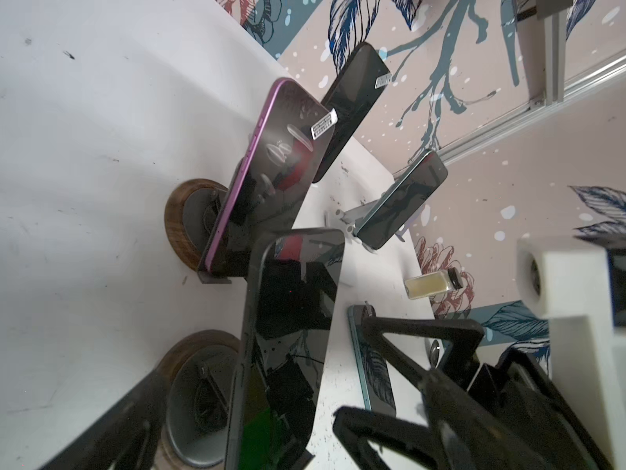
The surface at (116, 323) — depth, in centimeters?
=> 16.5 cm
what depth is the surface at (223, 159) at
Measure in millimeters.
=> 294 mm
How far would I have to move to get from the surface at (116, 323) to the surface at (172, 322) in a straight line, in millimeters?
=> 38 mm
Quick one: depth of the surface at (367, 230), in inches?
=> 15.1 in
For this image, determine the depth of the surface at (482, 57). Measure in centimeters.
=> 61.3 cm
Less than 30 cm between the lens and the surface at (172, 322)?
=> Yes
